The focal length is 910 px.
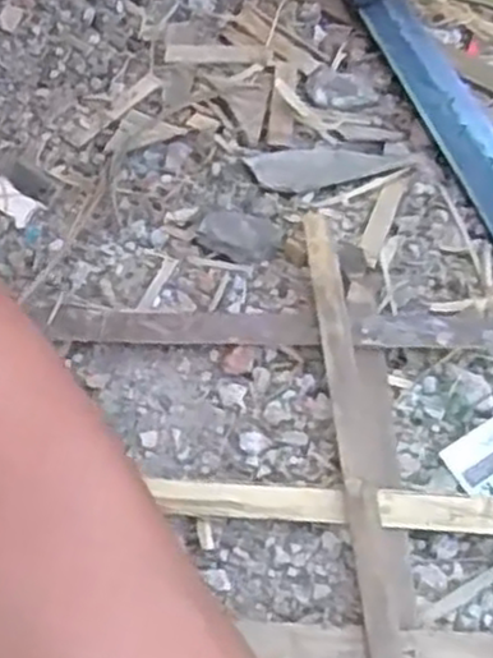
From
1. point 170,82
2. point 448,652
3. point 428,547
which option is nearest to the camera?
point 448,652

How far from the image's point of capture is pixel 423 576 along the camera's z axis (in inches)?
17.34

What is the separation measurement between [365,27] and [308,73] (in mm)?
50

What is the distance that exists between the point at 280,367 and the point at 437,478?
3.88 inches

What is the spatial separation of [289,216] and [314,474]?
0.157 meters

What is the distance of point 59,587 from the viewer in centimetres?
28.0

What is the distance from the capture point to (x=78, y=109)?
578 millimetres

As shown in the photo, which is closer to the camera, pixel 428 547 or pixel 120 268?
pixel 428 547

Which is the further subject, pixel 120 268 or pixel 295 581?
pixel 120 268

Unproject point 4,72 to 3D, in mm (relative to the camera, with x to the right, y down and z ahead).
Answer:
(-161, -171, 596)

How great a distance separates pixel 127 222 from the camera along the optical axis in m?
0.543

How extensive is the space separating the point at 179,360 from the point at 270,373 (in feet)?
0.162

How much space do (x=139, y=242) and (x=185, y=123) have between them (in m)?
0.092

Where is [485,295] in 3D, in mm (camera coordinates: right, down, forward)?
(136, -19, 520)

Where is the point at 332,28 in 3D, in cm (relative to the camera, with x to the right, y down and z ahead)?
(5.8, -20.2, 60.1)

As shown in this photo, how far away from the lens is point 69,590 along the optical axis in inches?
11.07

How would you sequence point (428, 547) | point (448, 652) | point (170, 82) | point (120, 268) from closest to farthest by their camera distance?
point (448, 652) → point (428, 547) → point (120, 268) → point (170, 82)

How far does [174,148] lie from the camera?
1.859 ft

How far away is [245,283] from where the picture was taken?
0.522 metres

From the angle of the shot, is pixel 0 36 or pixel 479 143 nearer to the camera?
pixel 479 143

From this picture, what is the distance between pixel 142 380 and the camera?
19.21 inches

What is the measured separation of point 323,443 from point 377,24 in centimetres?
28.1

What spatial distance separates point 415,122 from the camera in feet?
1.877
